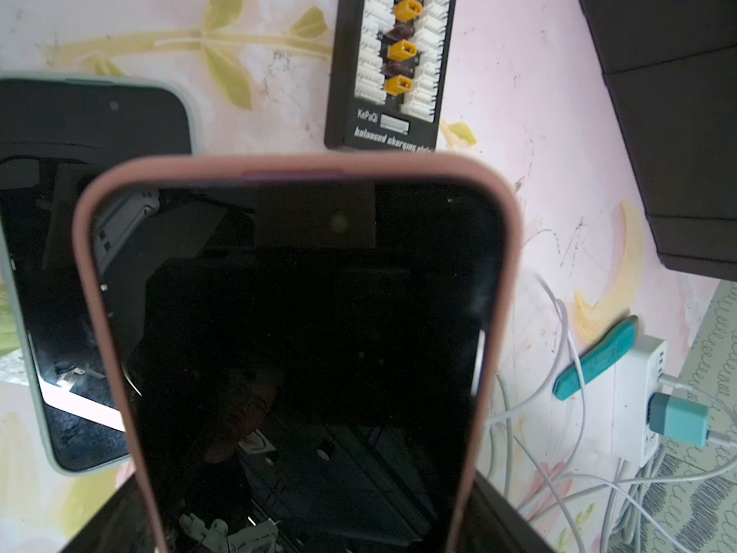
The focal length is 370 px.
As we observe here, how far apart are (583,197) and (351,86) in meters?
0.28

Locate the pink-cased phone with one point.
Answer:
(292, 353)

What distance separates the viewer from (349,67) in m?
0.19

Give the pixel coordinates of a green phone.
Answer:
[41,250]

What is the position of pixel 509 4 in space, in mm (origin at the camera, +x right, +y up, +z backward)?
(94, 177, -276)

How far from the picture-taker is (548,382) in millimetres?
319

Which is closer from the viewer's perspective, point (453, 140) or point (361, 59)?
point (361, 59)

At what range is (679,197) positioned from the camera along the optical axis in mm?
431

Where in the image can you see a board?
(388,50)

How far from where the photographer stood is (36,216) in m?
0.12

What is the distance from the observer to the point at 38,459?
138 mm

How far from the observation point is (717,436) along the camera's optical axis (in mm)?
466

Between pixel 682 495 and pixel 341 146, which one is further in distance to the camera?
pixel 682 495

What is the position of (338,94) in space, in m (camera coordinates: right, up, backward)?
(-0.017, 0.089, -0.192)

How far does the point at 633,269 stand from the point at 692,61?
0.729 ft

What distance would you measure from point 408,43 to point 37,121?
17.6cm

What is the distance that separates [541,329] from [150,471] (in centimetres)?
36.6

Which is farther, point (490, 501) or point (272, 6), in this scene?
point (272, 6)

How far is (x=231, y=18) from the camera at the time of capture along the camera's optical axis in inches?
6.33

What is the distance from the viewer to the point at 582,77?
34.9cm
